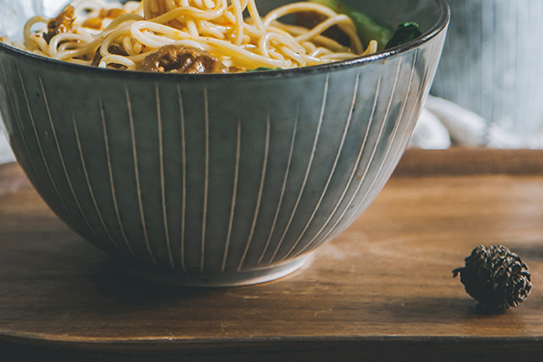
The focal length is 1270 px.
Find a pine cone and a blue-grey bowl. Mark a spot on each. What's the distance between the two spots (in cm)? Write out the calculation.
Pine cone: pixel (495, 277), depth ≈ 39.2 cm
Blue-grey bowl: pixel (213, 126), depth ≈ 37.0 cm
Gap in the image plane ≈ 10.0 cm
Depth gap = 39.2 - 37.0 = 2.2 cm
Total distance = √(gap in the image plane² + depth gap²) = √(10.0² + 2.2²) = 10.2 cm
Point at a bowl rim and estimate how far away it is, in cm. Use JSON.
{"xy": [234, 75], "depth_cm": 36.4}
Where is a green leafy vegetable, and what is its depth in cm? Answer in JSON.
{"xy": [357, 19], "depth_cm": 48.2}
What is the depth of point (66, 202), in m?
0.41
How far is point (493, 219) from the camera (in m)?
0.46
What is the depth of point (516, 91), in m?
0.64
